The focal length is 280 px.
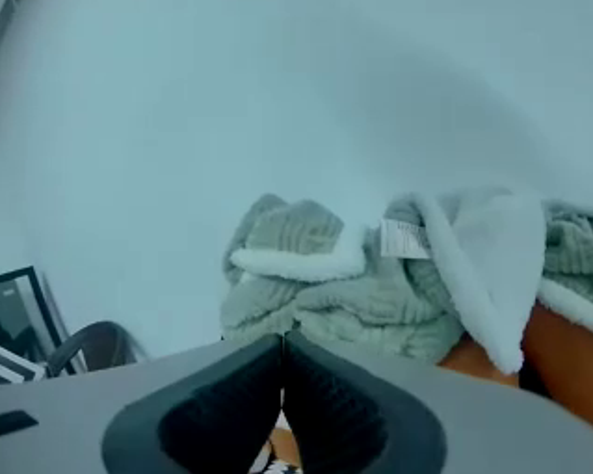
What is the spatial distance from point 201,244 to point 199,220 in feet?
0.237

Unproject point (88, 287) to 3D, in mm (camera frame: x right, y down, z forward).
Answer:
(-1019, 279, 1185)

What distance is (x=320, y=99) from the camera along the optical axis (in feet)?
1.804

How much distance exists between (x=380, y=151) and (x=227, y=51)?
458mm

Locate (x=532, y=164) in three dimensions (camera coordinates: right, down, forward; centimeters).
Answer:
(44.9, -12.1, 43.3)

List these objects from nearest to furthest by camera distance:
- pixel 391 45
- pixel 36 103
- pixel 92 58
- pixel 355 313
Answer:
1. pixel 355 313
2. pixel 391 45
3. pixel 92 58
4. pixel 36 103

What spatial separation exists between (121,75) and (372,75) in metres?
0.848

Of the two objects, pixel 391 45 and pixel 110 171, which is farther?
pixel 110 171

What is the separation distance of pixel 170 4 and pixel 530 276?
3.513ft

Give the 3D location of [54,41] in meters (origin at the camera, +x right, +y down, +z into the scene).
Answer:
(-1.252, -0.969, 0.924)

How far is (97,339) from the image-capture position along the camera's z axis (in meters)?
1.163

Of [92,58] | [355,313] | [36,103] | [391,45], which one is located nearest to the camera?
[355,313]

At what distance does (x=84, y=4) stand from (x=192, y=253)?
124.2cm

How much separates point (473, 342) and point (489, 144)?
356mm

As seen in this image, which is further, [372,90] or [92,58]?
[92,58]

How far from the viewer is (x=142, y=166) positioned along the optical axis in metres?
0.820

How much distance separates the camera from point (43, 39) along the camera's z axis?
0.971 m

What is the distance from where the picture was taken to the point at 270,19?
0.533 metres

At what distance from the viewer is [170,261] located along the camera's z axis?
2.856 feet

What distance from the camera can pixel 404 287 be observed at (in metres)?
0.364

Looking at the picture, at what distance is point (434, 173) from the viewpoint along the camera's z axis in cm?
50.9

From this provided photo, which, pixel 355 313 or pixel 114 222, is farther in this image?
pixel 114 222

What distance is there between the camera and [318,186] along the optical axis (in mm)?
606
